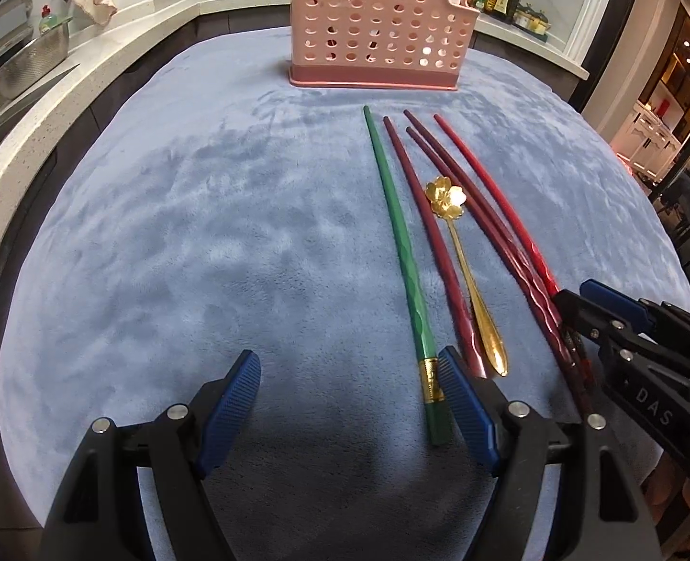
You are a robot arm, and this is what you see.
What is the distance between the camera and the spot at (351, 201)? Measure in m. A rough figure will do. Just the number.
0.16

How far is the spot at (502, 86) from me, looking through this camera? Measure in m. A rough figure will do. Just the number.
0.29

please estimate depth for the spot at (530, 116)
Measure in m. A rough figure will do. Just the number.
0.25

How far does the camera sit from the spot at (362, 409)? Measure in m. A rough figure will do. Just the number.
0.11

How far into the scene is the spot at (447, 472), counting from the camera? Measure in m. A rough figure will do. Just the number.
0.10

